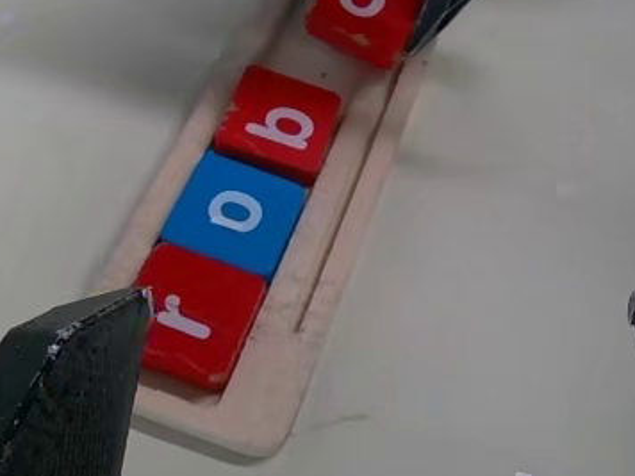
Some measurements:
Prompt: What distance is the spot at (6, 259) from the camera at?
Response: 177 millimetres

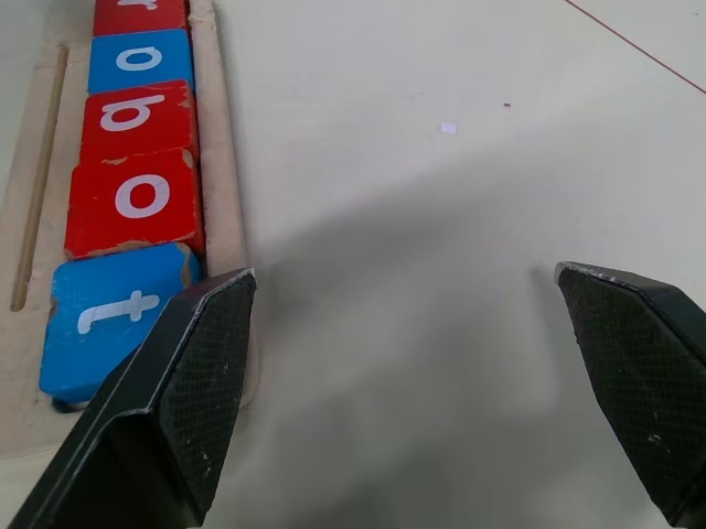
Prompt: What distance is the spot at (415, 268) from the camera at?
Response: 117 millimetres

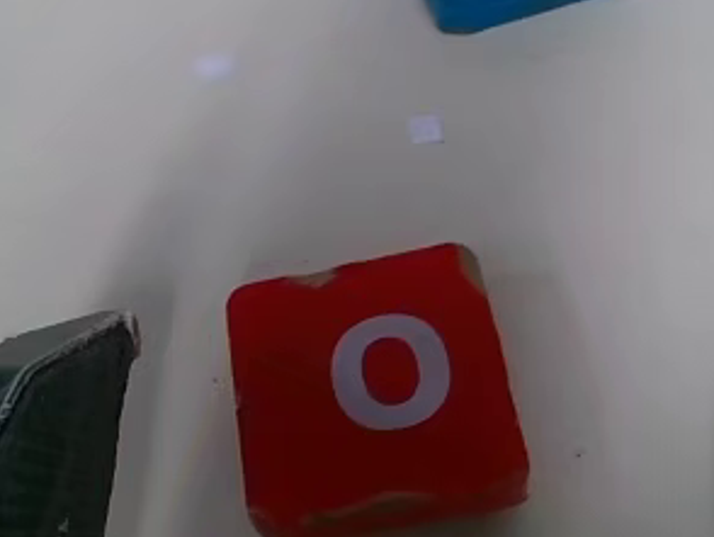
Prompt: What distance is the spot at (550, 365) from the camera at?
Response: 113 millimetres

